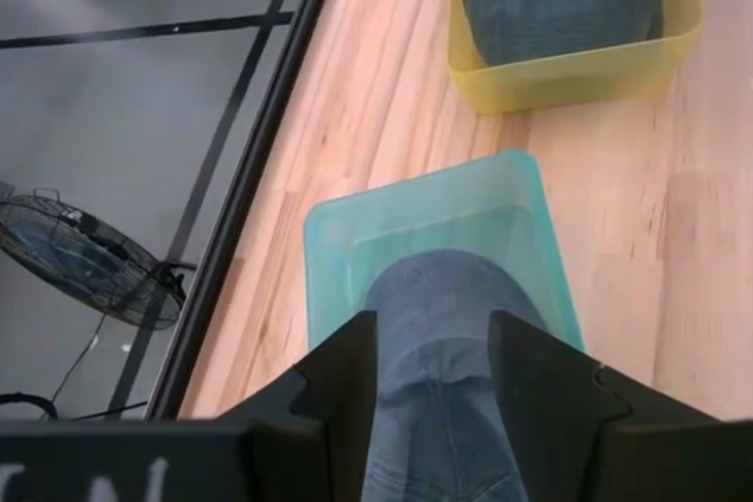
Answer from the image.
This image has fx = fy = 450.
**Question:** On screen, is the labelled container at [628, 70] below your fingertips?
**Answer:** no

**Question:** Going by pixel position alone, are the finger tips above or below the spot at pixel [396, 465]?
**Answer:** above

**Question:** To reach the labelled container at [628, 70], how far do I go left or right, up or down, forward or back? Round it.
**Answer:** right by 17 centimeters / up by 7 centimeters / forward by 29 centimeters

